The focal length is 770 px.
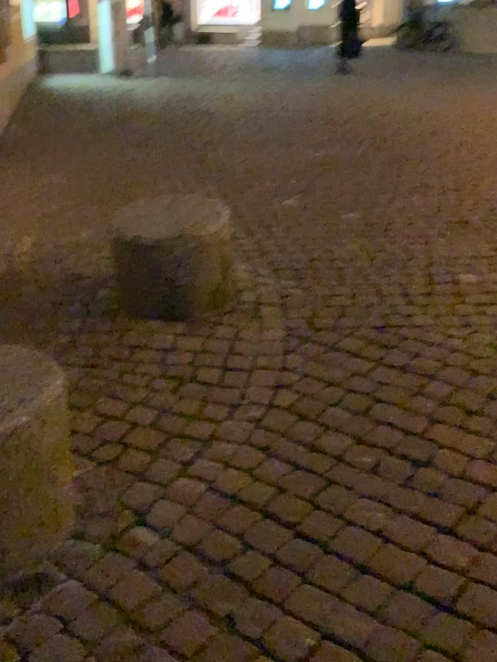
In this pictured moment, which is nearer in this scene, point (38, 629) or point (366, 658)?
point (366, 658)

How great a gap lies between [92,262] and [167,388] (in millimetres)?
1216

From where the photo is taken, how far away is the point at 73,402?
2494 millimetres

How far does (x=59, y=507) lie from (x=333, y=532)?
2.20 feet

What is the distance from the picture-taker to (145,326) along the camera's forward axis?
2.97 meters

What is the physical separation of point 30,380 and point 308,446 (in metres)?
0.85

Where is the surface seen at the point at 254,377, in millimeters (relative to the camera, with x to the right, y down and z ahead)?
(20, 158, 2648)

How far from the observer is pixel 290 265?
11.8ft

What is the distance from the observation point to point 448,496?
2010 millimetres

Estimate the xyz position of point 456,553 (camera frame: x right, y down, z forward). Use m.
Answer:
(0.48, 0.52, 1.82)

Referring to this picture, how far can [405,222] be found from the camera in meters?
4.16

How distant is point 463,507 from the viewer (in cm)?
197

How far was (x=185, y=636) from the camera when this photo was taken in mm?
1651

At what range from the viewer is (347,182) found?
489 centimetres

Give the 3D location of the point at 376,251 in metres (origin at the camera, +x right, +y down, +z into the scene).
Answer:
(0.63, -0.39, 3.75)

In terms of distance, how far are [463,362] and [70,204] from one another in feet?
8.65

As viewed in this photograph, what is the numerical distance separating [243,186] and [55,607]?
11.5 ft

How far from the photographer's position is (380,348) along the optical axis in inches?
110

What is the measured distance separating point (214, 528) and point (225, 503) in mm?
102
